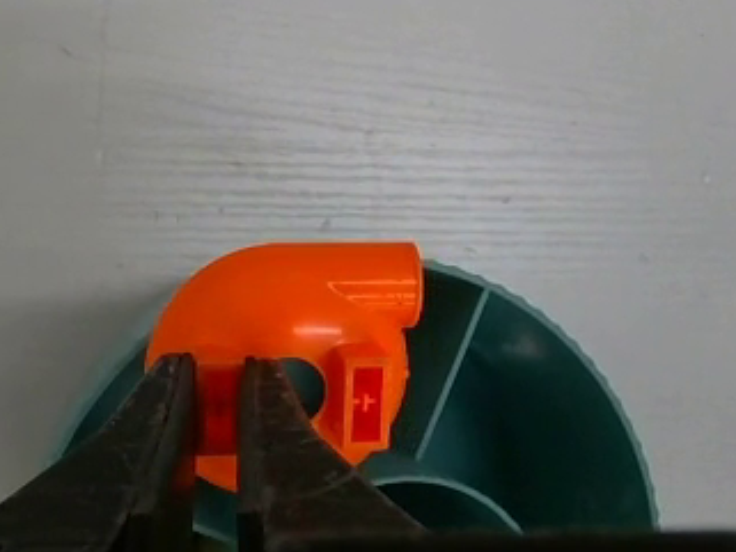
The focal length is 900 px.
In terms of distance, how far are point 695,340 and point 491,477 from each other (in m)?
0.118

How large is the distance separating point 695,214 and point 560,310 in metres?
0.064

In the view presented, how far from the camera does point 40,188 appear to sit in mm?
265

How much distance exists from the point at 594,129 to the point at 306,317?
0.202 meters

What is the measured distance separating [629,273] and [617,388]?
4.1 cm

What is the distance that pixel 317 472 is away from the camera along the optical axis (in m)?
0.094

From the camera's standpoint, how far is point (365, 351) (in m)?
0.154

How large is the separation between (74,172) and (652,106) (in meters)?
0.203

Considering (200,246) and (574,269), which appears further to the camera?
(574,269)

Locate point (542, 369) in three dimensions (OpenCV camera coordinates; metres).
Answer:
(0.044, 0.024, 0.237)

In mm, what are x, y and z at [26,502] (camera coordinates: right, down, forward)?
(-33, 22, 83)

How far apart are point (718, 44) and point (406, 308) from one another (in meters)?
0.235

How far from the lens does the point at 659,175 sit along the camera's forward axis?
334 millimetres

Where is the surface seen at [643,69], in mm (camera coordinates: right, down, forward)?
(96, -73, 332)

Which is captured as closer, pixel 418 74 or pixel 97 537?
pixel 97 537

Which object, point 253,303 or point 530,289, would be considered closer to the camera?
point 253,303

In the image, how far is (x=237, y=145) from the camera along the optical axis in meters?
0.285

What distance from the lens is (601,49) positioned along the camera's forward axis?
0.327 m

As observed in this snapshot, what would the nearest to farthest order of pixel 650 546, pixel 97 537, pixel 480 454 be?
pixel 650 546, pixel 97 537, pixel 480 454

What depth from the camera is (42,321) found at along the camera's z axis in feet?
0.868

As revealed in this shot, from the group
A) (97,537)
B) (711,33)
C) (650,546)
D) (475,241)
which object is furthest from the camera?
(711,33)

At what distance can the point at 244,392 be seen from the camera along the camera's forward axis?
0.123 meters

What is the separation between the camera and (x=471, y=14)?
1.020 feet
